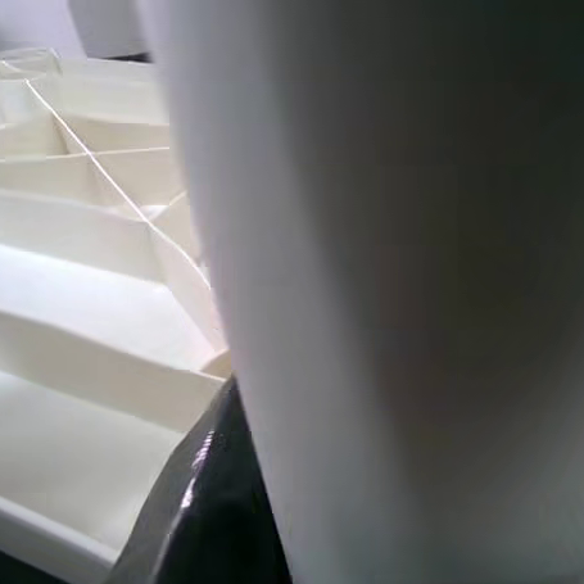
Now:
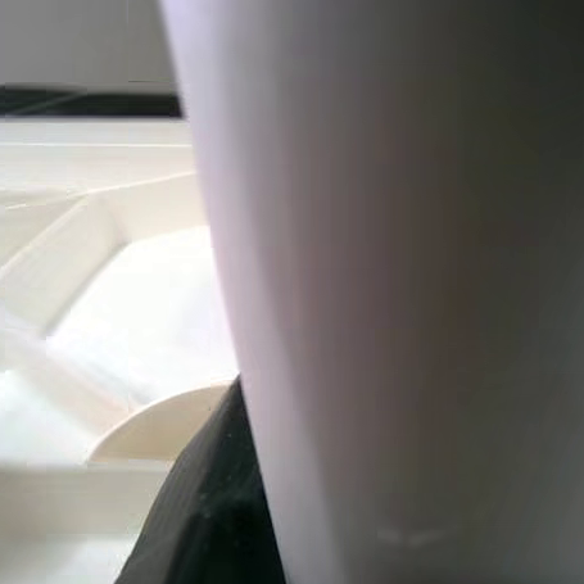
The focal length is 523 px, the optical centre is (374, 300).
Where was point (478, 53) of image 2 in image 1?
out of view
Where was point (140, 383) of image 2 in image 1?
hidden
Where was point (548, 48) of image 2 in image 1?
out of view
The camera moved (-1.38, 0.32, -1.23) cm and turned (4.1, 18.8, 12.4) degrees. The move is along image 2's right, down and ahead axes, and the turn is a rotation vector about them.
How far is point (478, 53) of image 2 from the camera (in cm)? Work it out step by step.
In image 1: out of view, so can't triangulate
Depth ≈ 3.9 cm
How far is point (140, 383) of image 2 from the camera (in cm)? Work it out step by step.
In image 1: hidden, so can't triangulate
Depth ≈ 20.1 cm
